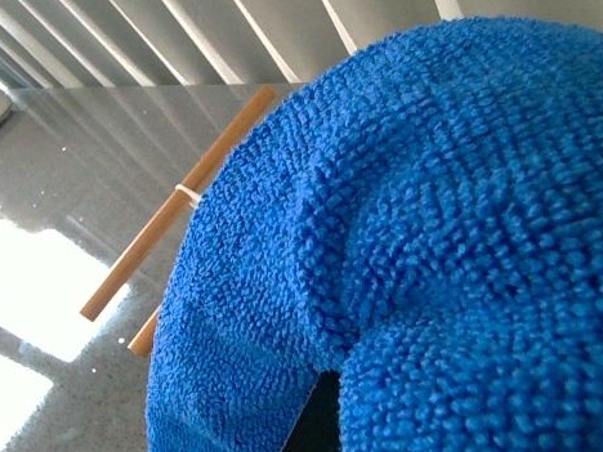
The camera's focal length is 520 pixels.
What is the distance between the camera and the spot at [410, 371]? Round it. Use a full sentence.
The spot at [410, 371] is at a depth of 6 centimetres.
What is the distance between the camera and the spot at [287, 263]? Round it. Use a full sentence.
The spot at [287, 263] is at a depth of 8 centimetres.
What is the distance between the camera and the spot at [394, 404]? Round it. Use a full sentence.
The spot at [394, 404] is at a depth of 6 centimetres.
What is the distance between the camera and the spot at [516, 169]? Round it. Use a full sentence.
The spot at [516, 169] is at a depth of 6 centimetres.
What is the distance between the camera and the spot at [499, 240]? Round it. Use a full sentence.
The spot at [499, 240] is at a depth of 6 centimetres.
What is the distance between the camera and the spot at [307, 224]? Round it. Use a full sentence.
The spot at [307, 224] is at a depth of 7 centimetres.
How much distance separates the camera from the spot at [416, 229]? Round it. Use a full sentence.
In camera coordinates, the spot at [416, 229] has a depth of 7 centimetres.
